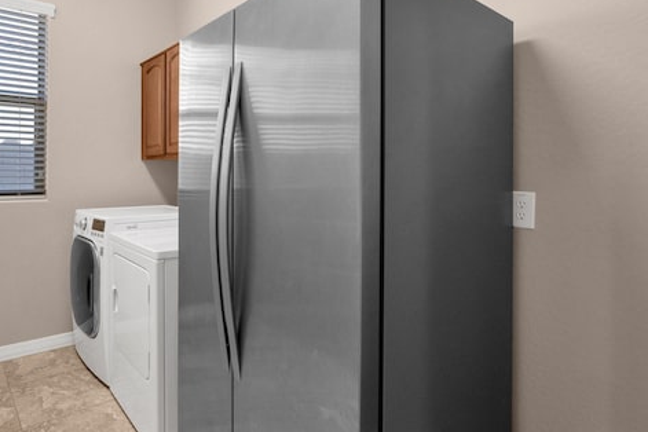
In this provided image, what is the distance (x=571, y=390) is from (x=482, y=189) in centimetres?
68

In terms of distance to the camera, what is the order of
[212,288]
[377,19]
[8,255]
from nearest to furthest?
[377,19] < [212,288] < [8,255]

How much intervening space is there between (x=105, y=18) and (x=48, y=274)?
1923mm

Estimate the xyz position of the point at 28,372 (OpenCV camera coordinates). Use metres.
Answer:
(-1.85, 0.97, 2.52)

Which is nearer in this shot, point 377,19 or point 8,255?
point 377,19

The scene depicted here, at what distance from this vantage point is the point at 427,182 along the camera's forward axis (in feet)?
3.61

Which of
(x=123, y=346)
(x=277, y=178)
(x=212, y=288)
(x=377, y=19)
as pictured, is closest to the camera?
(x=377, y=19)

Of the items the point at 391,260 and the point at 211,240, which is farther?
the point at 211,240

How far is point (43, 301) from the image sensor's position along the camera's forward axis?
2.80 metres

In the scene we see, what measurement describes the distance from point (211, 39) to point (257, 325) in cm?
95

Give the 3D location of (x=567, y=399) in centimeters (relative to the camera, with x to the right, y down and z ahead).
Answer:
(74, 56, 141)

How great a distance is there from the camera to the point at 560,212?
1.38 meters

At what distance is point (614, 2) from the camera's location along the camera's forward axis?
4.04 ft

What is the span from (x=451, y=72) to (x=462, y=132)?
174 millimetres

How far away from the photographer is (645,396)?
128 centimetres

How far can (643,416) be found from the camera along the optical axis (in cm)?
129

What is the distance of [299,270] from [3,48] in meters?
2.78

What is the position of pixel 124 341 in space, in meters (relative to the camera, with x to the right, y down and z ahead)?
(-0.99, 0.62, 2.03)

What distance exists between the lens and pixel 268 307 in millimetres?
1180

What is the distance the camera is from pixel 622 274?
1.29m

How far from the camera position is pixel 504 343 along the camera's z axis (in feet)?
4.81

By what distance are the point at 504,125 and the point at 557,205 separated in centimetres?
30
